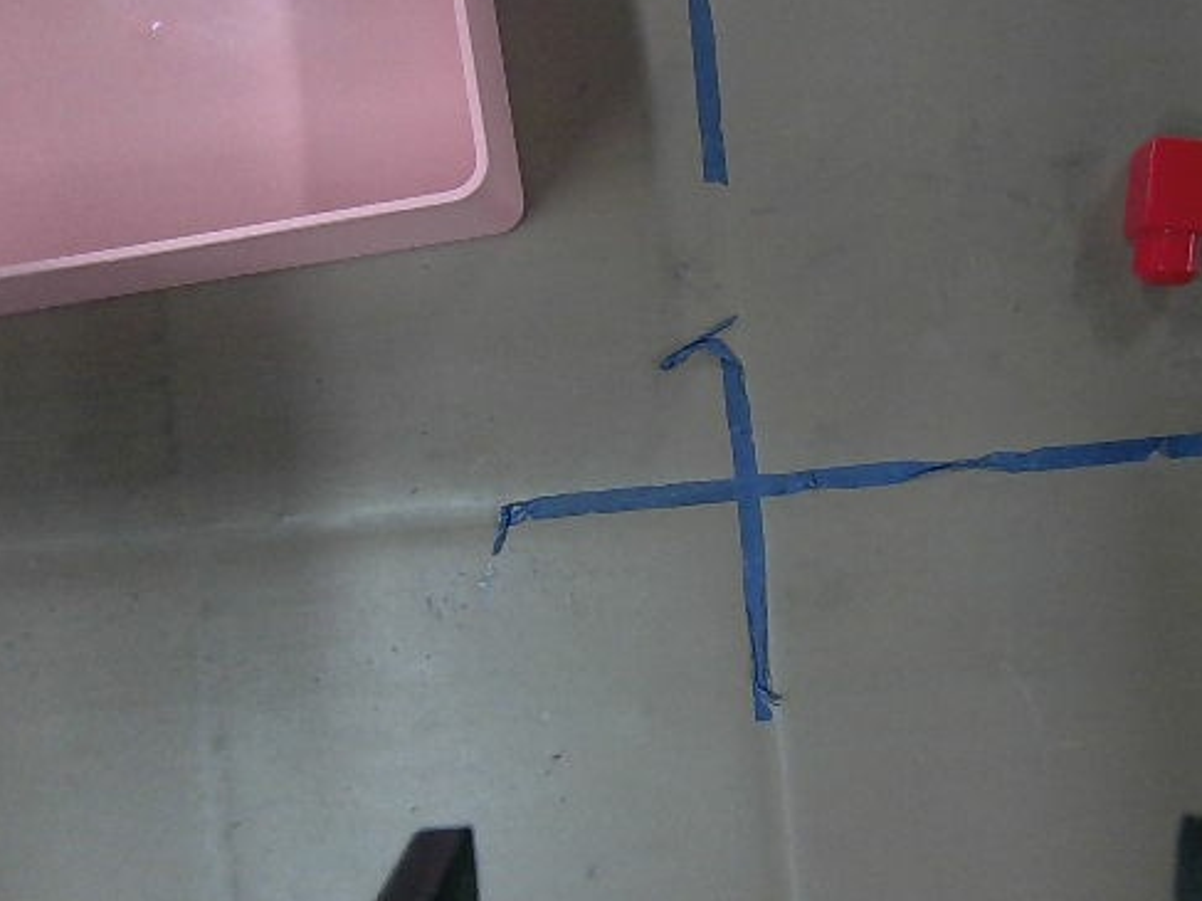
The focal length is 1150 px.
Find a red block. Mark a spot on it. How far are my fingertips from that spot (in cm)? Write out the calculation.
Where the fingertips would meet: at (820, 847), depth ~ 16.0 cm
Red block: at (1173, 208), depth ~ 46.4 cm
Forward = object depth - fingertip depth = 46.4 - 16.0 = 30.4 cm
Right of the fingertips ~ 16.5 cm
Down from the fingertips ~ -14.9 cm
Total distance = sqrt(forward**2 + right**2 + down**2) = sqrt(30.4**2 + 16.5**2 + (-14.9)**2) = 37.7 cm
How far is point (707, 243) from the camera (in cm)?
50.4
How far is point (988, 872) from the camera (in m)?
0.497
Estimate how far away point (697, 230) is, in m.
0.505
